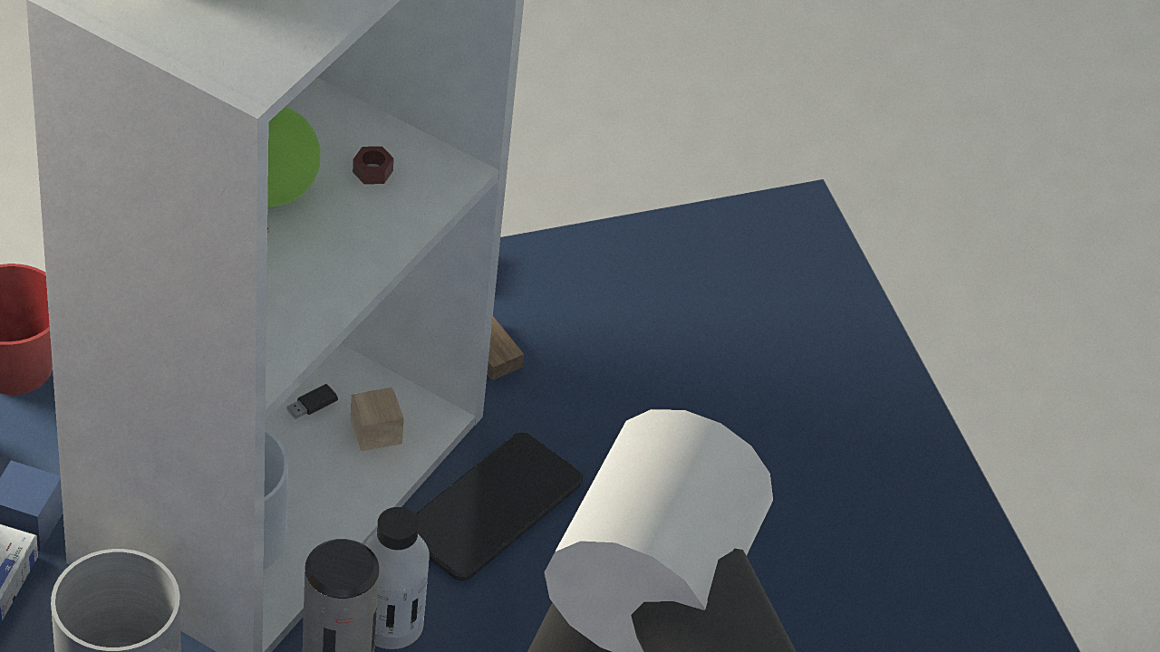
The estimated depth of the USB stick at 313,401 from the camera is 7.4 feet.
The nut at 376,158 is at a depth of 6.8 feet.
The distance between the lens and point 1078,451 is 10.5 feet.
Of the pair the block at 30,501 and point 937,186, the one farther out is point 937,186.
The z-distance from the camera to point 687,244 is 8.0 feet.
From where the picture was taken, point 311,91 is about 6.9 feet away.
